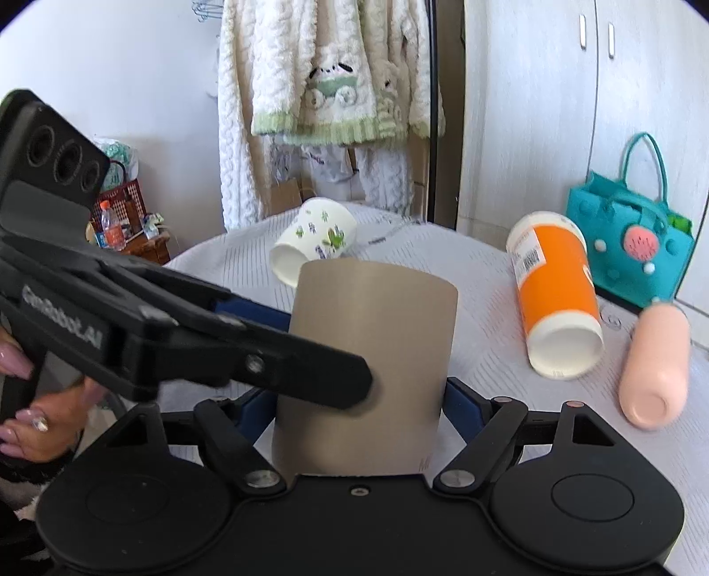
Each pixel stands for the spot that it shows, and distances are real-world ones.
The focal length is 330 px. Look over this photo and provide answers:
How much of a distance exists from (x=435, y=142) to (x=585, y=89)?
0.418 m

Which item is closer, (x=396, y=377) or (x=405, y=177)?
(x=396, y=377)

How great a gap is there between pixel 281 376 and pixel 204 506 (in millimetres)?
40

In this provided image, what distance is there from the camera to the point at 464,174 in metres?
0.841

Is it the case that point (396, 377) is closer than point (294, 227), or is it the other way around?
point (396, 377)

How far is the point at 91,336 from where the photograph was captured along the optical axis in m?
0.053

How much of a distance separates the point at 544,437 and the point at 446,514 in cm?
4.8

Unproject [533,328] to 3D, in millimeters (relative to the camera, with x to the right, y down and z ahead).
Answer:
(125, 14, 211)

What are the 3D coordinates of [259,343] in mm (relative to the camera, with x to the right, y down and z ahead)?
(-24, 9, 78)

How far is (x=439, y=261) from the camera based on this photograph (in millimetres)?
348

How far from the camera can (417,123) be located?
0.770 meters

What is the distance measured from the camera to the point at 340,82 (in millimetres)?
583

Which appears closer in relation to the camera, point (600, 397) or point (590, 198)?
point (600, 397)

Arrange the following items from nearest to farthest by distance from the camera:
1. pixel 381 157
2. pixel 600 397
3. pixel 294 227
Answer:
pixel 600 397
pixel 294 227
pixel 381 157

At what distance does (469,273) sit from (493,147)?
0.618 metres

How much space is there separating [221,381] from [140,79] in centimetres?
143.5

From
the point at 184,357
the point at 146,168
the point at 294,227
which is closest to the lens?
the point at 184,357

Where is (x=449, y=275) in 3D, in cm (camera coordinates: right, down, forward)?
(9.3, -3.4, 32.8)

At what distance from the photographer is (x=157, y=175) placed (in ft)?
3.591

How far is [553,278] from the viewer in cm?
21.7

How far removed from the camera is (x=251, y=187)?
2.874 ft

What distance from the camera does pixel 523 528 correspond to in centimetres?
3.8

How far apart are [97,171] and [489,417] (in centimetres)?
20.5
